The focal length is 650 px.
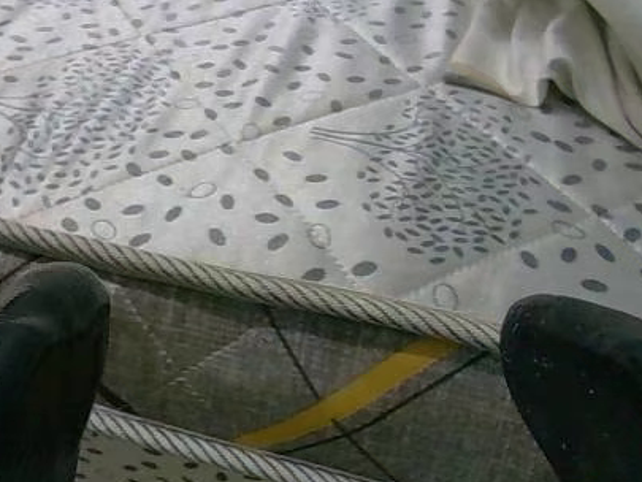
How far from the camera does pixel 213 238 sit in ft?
0.760

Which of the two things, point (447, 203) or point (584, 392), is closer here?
point (584, 392)

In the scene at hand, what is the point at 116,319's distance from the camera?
0.739ft

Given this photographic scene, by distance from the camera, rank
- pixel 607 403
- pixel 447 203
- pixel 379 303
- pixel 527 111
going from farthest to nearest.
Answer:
pixel 527 111
pixel 447 203
pixel 379 303
pixel 607 403

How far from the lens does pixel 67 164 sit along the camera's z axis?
0.841ft

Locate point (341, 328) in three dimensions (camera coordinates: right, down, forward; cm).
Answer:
(0.7, 3.0, 21.7)

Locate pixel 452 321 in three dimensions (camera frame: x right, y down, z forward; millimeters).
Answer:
(42, 26, 209)

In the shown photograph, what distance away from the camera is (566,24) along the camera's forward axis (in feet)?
0.918

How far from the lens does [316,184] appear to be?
254mm

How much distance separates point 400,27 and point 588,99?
0.106 meters

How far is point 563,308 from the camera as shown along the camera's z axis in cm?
9.2

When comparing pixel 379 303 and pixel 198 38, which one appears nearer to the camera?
pixel 379 303

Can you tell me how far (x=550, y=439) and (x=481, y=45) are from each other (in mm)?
278

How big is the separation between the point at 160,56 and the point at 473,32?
0.520ft

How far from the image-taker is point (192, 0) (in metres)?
0.357

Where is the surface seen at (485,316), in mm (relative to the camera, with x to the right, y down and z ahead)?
(54, 25, 216)

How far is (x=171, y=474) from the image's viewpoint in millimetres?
272

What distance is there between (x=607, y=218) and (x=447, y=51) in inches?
4.94

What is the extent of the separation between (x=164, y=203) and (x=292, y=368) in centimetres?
8.0

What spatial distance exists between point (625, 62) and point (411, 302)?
133 millimetres

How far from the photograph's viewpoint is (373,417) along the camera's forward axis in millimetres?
218

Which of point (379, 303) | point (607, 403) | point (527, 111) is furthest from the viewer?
point (527, 111)
